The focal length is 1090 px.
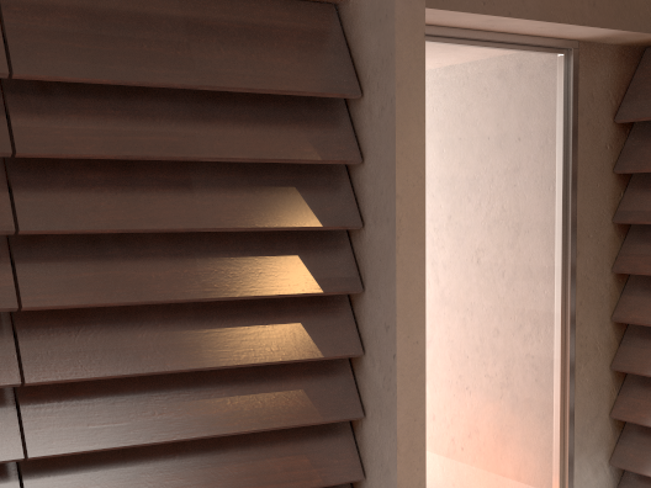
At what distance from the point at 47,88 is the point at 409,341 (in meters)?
1.18

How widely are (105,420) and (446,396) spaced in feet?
4.45

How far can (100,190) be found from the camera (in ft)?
9.58

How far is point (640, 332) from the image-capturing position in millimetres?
4098

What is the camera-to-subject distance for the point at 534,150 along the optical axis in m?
3.98

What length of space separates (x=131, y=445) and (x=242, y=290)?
514 mm

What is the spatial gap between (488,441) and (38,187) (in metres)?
1.90

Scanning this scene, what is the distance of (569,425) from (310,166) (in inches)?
61.2

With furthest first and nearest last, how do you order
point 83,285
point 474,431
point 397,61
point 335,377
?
point 474,431, point 335,377, point 397,61, point 83,285

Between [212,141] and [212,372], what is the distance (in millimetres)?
648

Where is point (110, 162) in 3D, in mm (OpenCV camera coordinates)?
(-565, -214, 2972)

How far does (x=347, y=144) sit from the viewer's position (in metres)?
3.22

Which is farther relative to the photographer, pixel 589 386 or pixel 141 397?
pixel 589 386

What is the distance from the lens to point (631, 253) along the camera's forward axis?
13.4 feet

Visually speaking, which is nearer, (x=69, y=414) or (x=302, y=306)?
(x=69, y=414)

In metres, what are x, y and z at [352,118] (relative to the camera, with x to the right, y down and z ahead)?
(0.08, -0.37, 3.29)

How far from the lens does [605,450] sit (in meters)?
4.15

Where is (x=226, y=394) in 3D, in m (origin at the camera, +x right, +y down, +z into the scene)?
(-0.28, 0.43, 3.09)

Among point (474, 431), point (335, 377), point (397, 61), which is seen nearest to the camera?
point (397, 61)

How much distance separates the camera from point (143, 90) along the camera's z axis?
119 inches

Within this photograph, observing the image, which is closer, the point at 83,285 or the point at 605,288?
the point at 83,285

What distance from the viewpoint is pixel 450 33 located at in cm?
375

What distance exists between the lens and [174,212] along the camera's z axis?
117 inches
